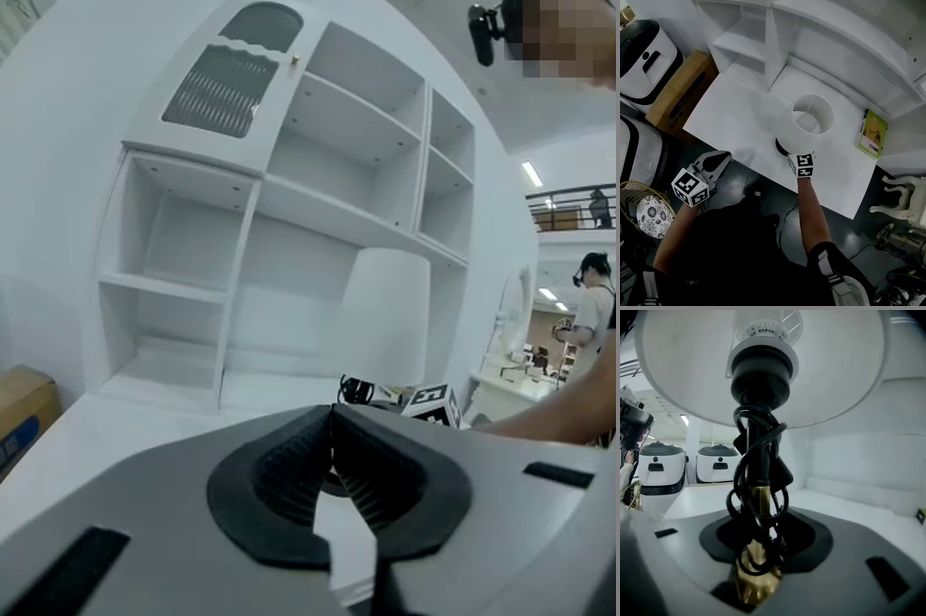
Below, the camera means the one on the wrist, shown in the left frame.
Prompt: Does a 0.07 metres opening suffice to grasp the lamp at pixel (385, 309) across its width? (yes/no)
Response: No

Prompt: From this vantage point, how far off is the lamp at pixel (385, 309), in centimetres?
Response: 27.4 centimetres

